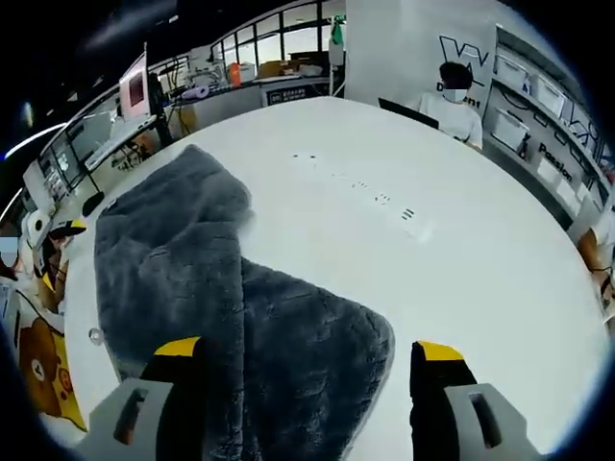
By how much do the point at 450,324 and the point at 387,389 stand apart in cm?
9.5

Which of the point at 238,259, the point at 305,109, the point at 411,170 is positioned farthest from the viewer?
the point at 305,109

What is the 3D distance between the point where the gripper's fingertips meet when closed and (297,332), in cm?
3.9

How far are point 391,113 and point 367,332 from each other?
81.5 cm

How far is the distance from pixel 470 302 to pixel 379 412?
15.9 centimetres

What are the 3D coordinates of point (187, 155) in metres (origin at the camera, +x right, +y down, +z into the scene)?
(-0.292, -0.219, 0.388)

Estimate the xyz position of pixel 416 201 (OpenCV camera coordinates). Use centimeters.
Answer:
(16.8, -7.0, 28.1)

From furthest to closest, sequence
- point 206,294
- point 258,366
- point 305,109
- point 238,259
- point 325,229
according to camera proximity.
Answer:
point 305,109
point 325,229
point 238,259
point 206,294
point 258,366

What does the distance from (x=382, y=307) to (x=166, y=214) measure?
0.33m

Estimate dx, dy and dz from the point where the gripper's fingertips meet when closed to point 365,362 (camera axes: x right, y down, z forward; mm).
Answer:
(33, 38, 11)

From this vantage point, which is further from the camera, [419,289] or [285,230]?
[285,230]

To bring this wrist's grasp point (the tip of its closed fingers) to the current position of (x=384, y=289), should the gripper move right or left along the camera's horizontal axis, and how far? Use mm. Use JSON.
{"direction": "right", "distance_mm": 66}

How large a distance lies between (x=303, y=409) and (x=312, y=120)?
645 millimetres

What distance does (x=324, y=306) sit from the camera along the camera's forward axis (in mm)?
171

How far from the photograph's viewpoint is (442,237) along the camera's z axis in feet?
0.77

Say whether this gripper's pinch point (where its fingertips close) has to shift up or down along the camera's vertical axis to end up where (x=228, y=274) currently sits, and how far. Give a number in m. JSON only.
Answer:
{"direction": "up", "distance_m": 0.030}

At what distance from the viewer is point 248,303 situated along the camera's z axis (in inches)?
6.70

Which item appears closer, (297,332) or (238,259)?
(297,332)

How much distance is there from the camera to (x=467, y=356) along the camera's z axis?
0.14 meters

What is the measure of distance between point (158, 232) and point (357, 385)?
304 millimetres

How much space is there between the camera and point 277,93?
1667mm

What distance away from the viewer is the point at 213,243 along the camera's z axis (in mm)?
182

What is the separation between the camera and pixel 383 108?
2.369ft

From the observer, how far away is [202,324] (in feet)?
0.48

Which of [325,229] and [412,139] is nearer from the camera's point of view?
[325,229]

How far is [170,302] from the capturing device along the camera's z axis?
16.4cm

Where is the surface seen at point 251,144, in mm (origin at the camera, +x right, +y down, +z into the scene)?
(-137, -240, 422)
